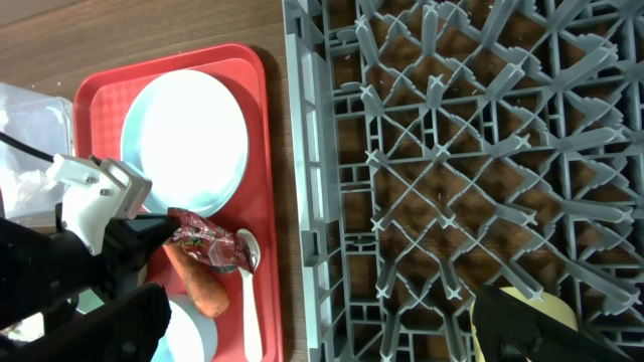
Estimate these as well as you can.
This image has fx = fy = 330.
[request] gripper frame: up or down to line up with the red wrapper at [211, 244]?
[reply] down
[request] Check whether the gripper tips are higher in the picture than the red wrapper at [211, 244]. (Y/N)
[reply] N
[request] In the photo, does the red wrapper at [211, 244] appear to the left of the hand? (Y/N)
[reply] Y
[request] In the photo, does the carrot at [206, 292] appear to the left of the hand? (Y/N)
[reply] Y
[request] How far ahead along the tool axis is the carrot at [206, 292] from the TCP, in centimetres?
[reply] 21.0 cm
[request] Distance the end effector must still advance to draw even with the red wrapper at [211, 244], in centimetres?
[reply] 22.1 cm
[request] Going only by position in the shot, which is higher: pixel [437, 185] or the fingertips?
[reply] pixel [437, 185]
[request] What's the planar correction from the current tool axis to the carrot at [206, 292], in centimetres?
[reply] 12.8 cm left, 19.7 cm down
